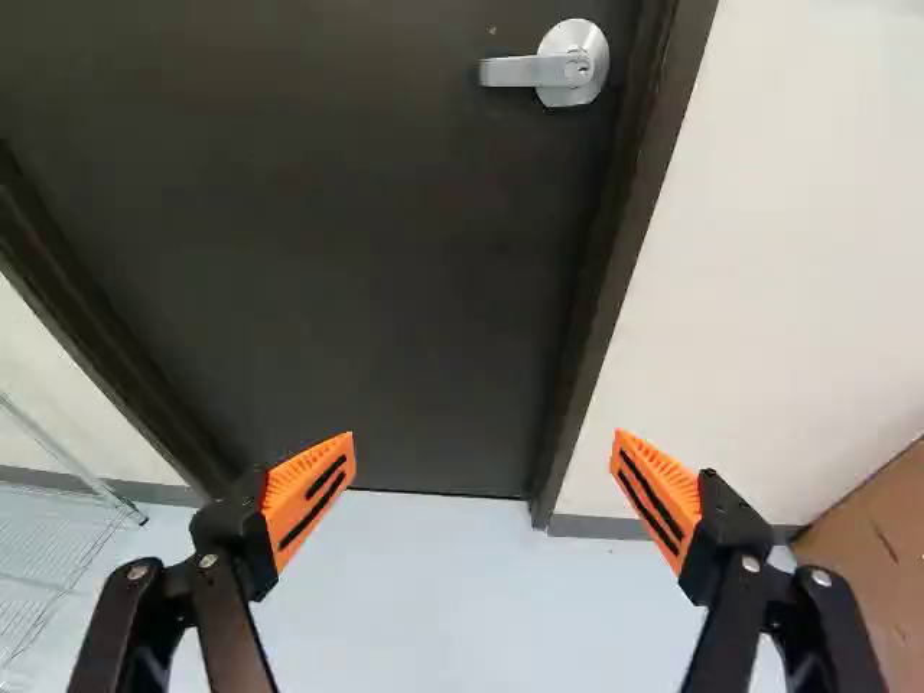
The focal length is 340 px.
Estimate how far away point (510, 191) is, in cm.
49.5
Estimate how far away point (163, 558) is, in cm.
90.6
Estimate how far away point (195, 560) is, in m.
0.100
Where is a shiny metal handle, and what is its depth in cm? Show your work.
Pixel: (566, 71)
Edge pixels: (481, 62), (608, 62)
Apparent size = 608 − 481 = 127 px
Real size ≈ 14.1 cm
Distance from the camera = focal length × real size ÷ apparent size = 340 × 14.1 ÷ 127 = 37.7 cm
